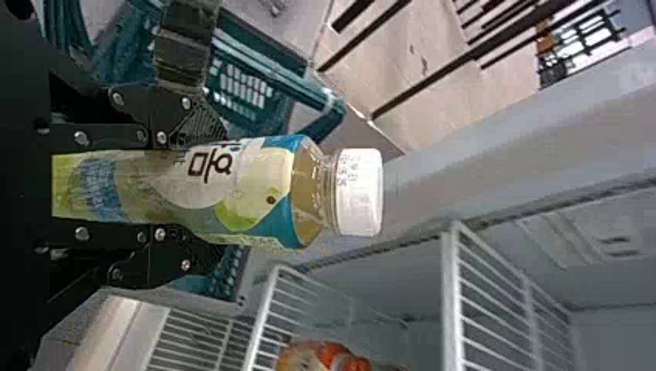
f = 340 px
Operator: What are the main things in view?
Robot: A bottle, black gripper, teal basket and white wire dividers
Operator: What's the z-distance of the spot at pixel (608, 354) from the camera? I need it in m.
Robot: 0.445 metres
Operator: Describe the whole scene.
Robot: A black gripper holds a bottle of pale yellow drink with a white cap and a colourful label. Below it is an open white compartment with wire dividers and something red and orange inside. A teal basket and a light floor are visible behind.
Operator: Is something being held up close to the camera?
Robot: Yes, it is
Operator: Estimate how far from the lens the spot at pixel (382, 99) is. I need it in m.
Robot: 1.422 metres
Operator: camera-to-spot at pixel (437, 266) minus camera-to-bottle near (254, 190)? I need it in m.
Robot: 0.301 metres
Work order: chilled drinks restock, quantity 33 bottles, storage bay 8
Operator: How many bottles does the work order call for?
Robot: 33 bottles
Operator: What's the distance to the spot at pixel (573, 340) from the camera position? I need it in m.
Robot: 0.471 metres
